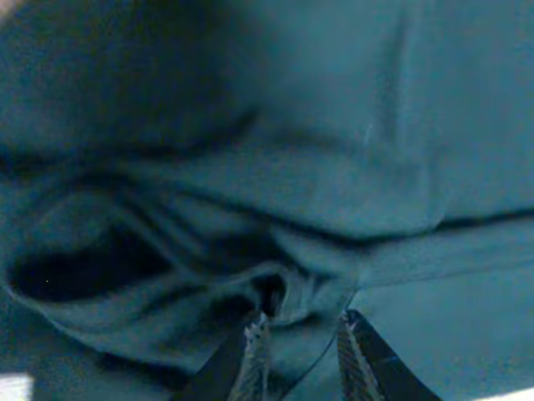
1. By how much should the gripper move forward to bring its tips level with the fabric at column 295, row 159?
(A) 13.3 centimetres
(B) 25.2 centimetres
(A)
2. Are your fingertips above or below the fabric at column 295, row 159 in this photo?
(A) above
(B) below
(B)
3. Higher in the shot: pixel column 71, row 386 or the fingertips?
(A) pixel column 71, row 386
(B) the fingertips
(B)
